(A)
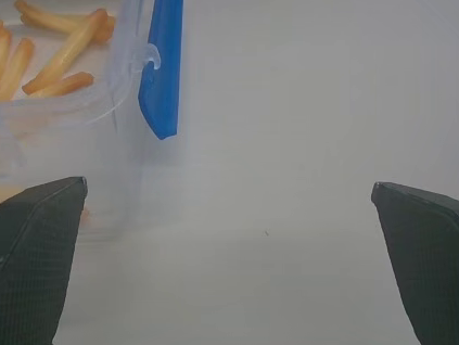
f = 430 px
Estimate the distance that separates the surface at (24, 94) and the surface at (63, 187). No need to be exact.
I get 6 in.

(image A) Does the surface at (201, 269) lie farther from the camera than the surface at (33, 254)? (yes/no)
yes

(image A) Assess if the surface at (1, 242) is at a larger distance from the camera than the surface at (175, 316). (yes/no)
no

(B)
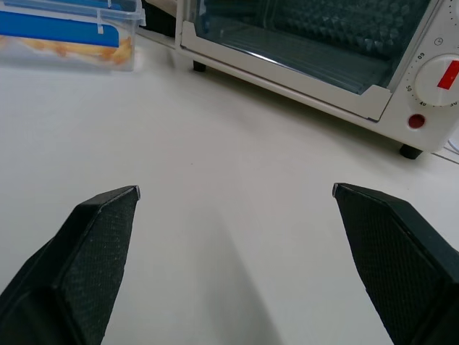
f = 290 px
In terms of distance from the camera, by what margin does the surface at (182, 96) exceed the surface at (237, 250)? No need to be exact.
6 in more distance.

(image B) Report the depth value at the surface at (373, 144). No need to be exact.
I'd say 12 in.

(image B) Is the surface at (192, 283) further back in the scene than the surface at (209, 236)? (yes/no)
no

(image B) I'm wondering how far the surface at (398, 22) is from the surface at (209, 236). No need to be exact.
About 14 in.

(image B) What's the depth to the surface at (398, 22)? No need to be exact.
Around 14 in.

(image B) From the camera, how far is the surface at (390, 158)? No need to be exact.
Roughly 11 in from the viewpoint.

